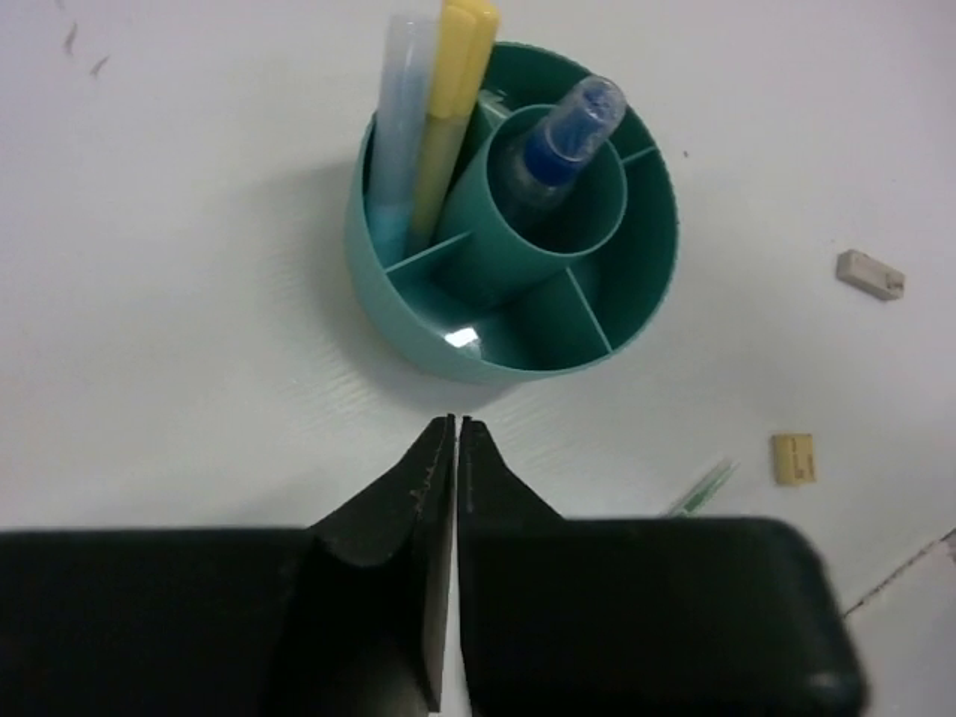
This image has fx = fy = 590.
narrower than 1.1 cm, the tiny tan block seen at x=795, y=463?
No.

